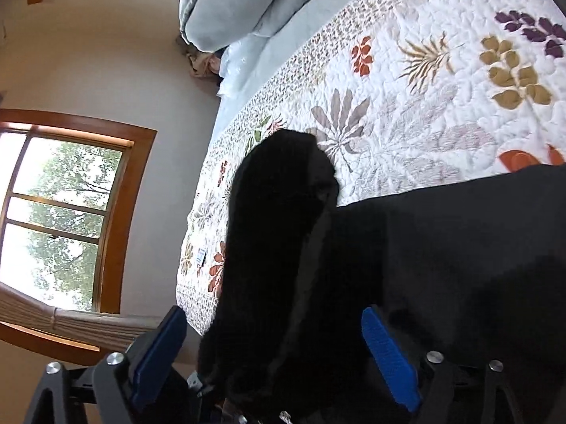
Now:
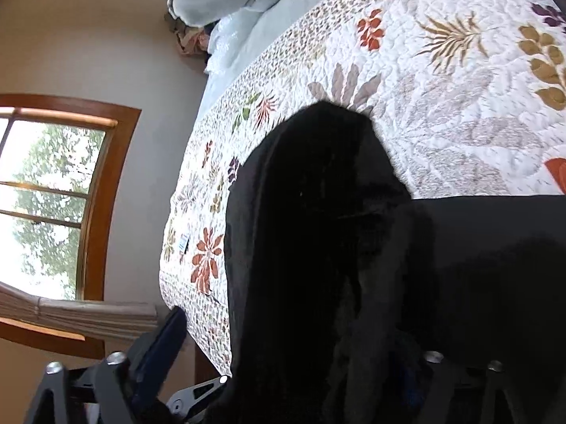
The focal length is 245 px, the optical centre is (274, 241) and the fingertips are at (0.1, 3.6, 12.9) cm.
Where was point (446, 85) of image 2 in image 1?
[419, 103]
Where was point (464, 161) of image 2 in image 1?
[432, 165]
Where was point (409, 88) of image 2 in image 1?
[392, 109]
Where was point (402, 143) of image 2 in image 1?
[385, 156]
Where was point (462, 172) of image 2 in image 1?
[430, 174]
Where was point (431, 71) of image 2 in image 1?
[409, 92]
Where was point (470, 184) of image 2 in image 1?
[437, 183]
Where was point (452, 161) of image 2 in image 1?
[423, 166]
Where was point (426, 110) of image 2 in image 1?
[404, 126]
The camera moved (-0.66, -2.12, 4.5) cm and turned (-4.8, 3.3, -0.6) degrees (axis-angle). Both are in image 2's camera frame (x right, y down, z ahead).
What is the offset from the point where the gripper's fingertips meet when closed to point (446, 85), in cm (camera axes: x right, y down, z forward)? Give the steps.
Match in image 1: (419, 103)
Lens distortion: too large to triangulate
Estimated depth: about 13.1 cm
Right of the camera: about 13.9 cm
Down from the camera: about -12.7 cm
Offset = (right, down, depth) - fingertips = (13.9, -12.7, 13.1) - (0.1, 3.6, 12.9) = (13.8, -16.3, 0.2) cm
Between the fingers? no
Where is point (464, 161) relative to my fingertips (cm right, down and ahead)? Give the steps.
Match in image 1: (432, 165)
Lens distortion: too large to triangulate
Estimated depth: about 12.4 cm
Right of the camera: about 13.1 cm
Down from the camera: about -5.5 cm
Offset = (right, down, depth) - fingertips = (13.1, -5.5, 12.4) - (0.1, 3.6, 12.9) = (13.0, -9.1, -0.5) cm
Between the fingers? no
